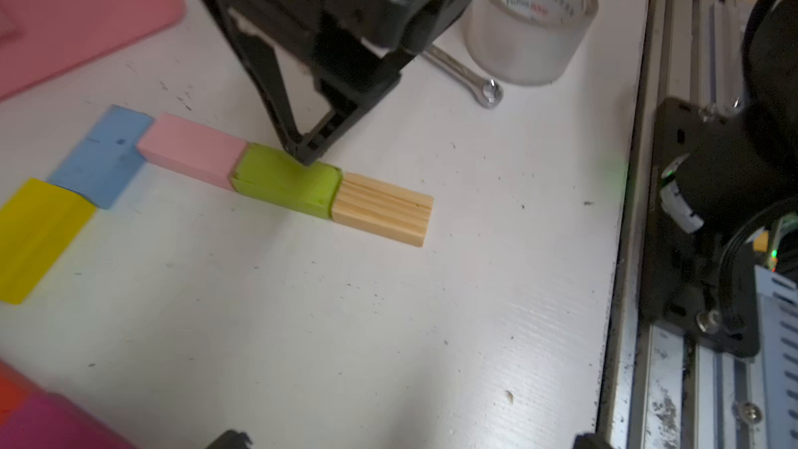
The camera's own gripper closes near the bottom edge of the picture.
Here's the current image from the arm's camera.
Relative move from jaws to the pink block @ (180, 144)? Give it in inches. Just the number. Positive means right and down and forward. [-6, -2, 6]
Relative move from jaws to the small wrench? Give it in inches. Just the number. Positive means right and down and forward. [2, -3, 9]
